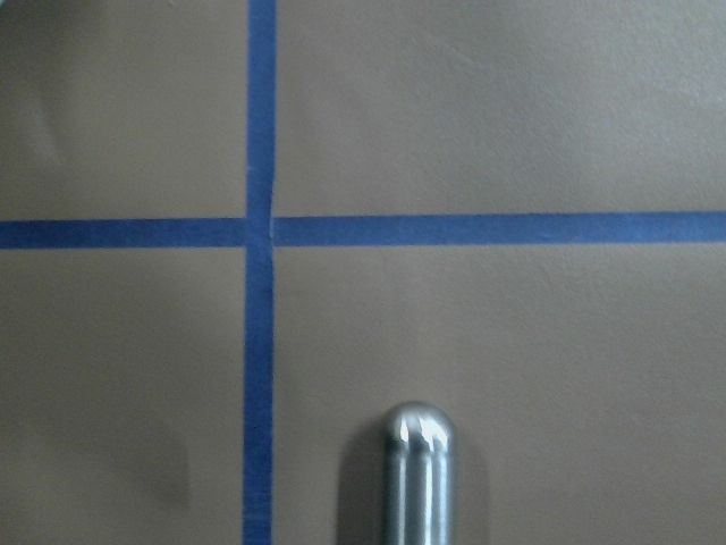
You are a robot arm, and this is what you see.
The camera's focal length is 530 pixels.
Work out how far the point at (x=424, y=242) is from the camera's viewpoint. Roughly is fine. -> ~17 cm.
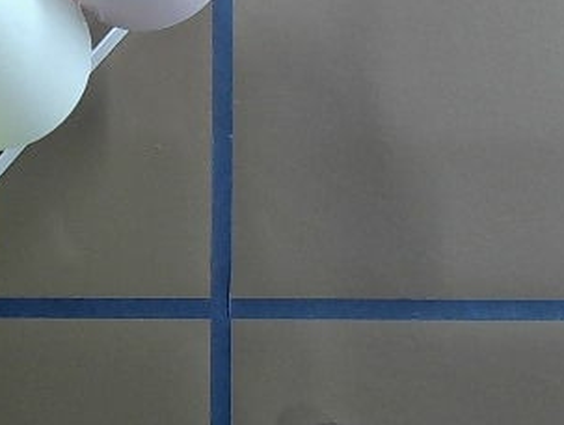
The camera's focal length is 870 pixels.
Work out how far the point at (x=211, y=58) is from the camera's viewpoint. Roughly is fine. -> ~43 cm.
